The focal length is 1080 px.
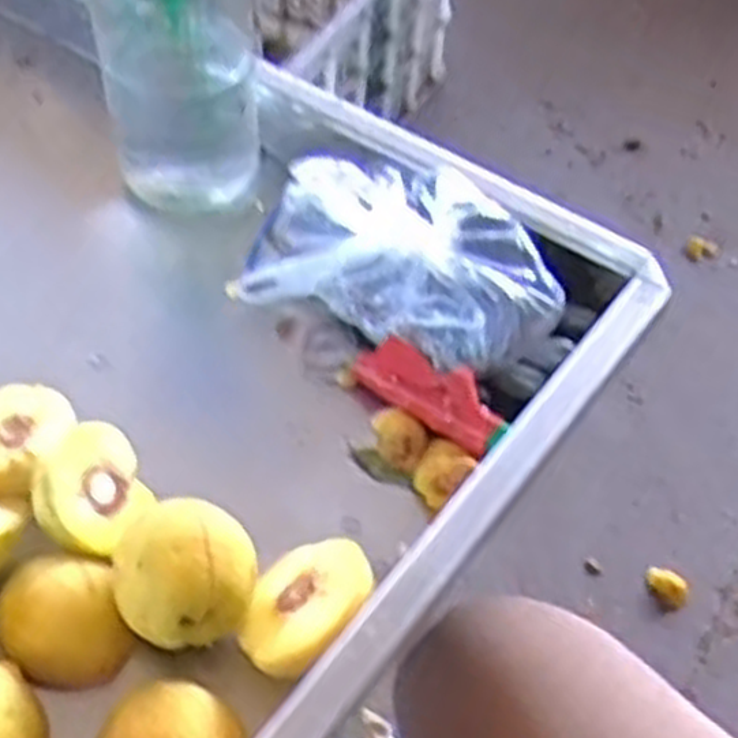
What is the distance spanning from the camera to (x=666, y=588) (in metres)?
0.99

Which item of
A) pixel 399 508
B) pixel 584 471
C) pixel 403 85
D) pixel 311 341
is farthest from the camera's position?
pixel 403 85

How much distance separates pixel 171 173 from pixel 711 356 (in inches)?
29.13

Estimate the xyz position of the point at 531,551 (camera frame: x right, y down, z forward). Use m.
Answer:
(0.149, 0.168, 0.987)

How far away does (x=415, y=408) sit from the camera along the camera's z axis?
586 millimetres

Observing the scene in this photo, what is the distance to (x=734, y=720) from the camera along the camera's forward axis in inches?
36.13

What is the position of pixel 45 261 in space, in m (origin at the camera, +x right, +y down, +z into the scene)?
(-0.198, -0.066, 0.662)

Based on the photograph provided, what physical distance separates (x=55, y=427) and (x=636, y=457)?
2.357 ft

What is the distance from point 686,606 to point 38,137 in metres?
0.69

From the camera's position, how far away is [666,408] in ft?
3.76

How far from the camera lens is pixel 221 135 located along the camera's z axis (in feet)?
2.20

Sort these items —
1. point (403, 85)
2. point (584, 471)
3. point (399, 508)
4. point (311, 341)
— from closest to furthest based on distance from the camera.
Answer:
point (399, 508) < point (311, 341) < point (584, 471) < point (403, 85)

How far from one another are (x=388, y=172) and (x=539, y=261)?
0.371 ft

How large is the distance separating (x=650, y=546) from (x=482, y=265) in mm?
537

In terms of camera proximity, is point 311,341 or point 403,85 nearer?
point 311,341

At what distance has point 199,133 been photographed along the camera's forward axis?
0.67m

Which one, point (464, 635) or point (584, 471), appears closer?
point (464, 635)

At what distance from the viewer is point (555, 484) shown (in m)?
1.05

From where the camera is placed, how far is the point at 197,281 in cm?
64.7

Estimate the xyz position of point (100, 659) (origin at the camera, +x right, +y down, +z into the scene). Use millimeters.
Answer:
(-120, 130, 477)

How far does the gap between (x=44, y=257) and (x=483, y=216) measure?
0.884ft

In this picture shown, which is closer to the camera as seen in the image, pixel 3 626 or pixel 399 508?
pixel 3 626

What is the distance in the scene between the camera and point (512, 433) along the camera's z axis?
556 mm
